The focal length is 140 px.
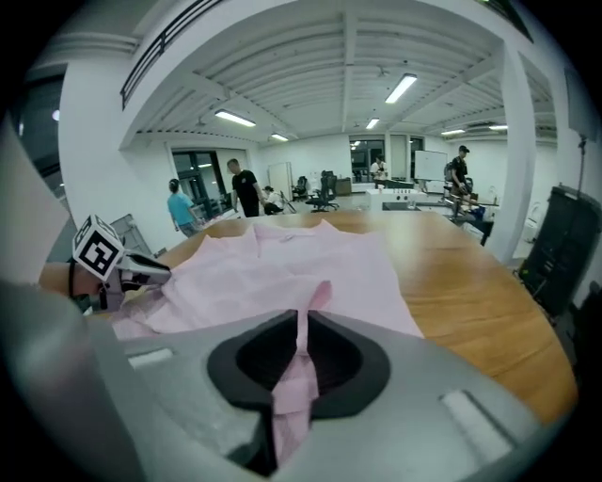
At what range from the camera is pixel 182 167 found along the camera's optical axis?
287.5 centimetres

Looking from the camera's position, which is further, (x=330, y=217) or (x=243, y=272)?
(x=330, y=217)

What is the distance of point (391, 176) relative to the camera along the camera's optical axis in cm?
490.9

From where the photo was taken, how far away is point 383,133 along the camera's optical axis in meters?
4.218

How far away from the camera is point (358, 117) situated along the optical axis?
3.446 metres

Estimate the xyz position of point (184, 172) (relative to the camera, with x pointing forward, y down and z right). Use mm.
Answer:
(2948, -1850, -3161)

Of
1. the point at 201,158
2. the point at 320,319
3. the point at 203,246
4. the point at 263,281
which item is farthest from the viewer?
the point at 201,158

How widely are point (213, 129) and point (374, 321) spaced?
16.337ft

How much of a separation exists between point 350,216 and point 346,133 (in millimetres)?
5989

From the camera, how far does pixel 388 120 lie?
3.452 metres

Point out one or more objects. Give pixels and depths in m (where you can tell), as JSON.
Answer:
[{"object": "wooden table", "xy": [470, 301]}, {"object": "pink shirt", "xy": [311, 263], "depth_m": 0.255}]

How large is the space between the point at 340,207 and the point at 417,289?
14.529 ft

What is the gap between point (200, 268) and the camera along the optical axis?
0.279 meters

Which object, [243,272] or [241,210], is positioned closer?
[243,272]

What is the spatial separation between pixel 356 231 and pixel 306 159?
5.860 metres

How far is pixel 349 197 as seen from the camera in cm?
545.7

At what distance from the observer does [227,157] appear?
14.126 feet

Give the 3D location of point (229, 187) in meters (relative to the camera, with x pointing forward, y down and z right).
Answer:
(4.611, -1.932, -2.604)
